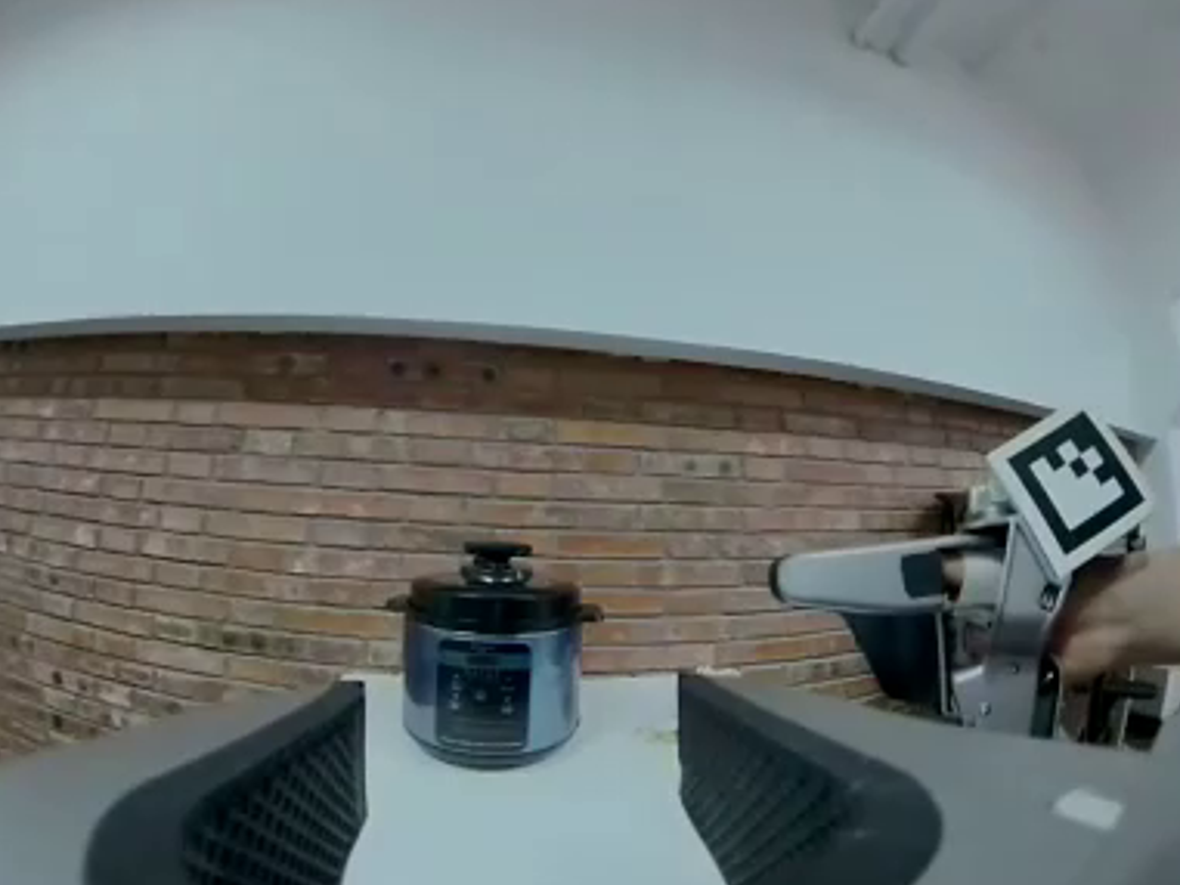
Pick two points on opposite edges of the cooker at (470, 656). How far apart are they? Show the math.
True size ~ 22.3 cm
Edge pixels: (404, 656), (580, 656)
Size in the image = 580 - 404 = 176 px
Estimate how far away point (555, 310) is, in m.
0.858
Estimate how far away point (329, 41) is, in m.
0.905
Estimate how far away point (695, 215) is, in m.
0.932
